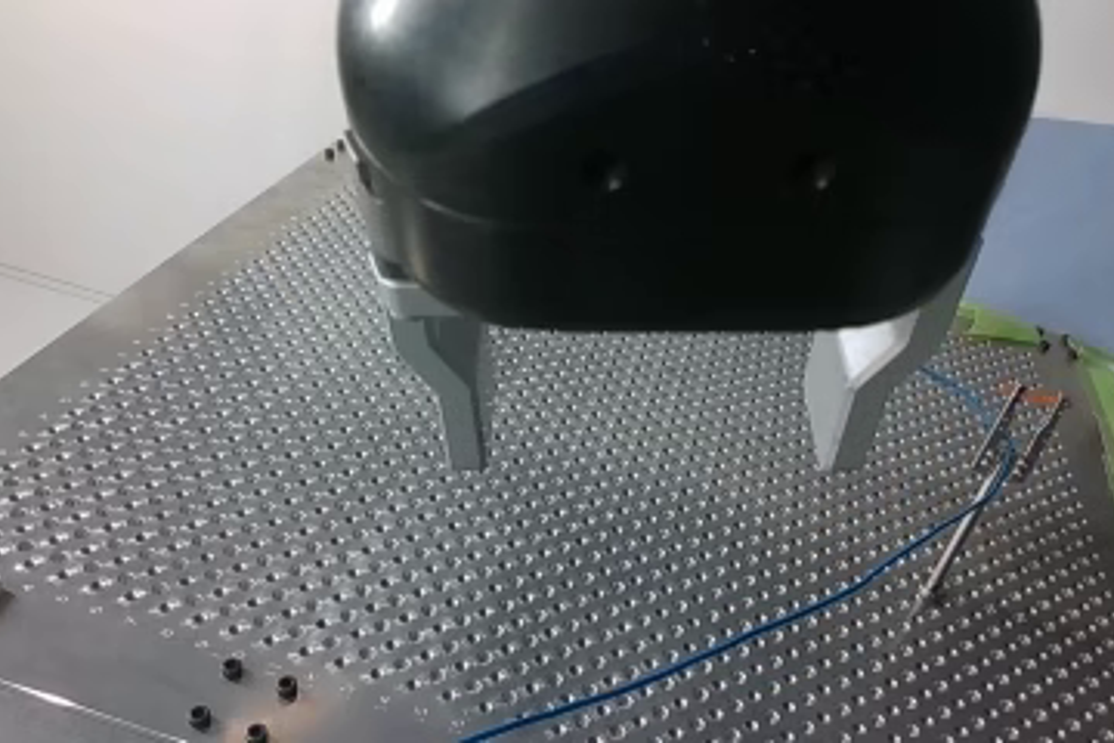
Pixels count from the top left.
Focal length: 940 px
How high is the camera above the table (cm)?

42.0 centimetres

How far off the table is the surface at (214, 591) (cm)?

0.0 centimetres

